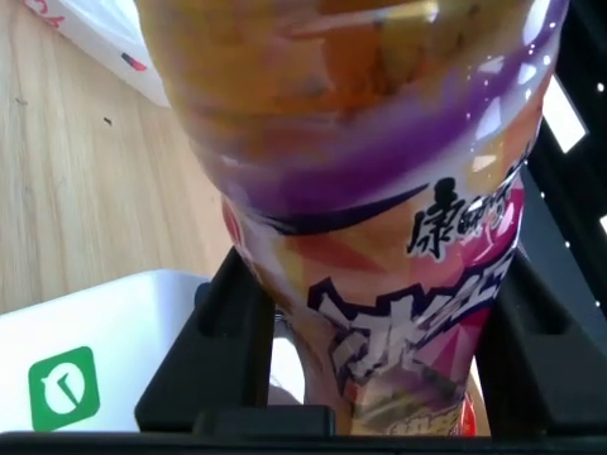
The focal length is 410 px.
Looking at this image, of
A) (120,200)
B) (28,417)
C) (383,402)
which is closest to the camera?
(383,402)

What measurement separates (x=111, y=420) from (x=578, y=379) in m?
0.112

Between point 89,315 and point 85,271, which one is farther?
point 85,271

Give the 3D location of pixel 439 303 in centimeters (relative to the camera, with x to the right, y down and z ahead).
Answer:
(2.5, 1.4, 7.6)

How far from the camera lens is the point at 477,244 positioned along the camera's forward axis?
0.070m

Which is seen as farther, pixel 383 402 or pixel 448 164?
pixel 383 402

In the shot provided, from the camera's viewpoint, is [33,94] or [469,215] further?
[33,94]

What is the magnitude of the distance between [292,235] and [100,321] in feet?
0.268

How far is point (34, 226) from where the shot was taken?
16.9 cm

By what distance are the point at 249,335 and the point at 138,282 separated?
0.060m

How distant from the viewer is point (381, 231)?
6.5cm

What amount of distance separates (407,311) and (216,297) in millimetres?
41

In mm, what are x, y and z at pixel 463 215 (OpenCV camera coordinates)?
(26, -2, 66)

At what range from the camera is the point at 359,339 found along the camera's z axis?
81 mm

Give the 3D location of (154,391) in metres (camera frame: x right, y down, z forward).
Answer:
(-0.025, 0.027, 0.071)

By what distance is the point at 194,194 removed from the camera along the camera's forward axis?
337mm

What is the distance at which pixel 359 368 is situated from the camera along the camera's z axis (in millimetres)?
86

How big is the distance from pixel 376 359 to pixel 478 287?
0.99 inches

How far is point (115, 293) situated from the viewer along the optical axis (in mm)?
126

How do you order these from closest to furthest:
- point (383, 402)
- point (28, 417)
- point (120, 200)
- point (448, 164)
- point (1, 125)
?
point (448, 164) → point (383, 402) → point (28, 417) → point (1, 125) → point (120, 200)

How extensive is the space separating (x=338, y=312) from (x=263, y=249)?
0.018m

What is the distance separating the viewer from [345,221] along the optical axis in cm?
6.5

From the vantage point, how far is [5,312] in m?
0.144
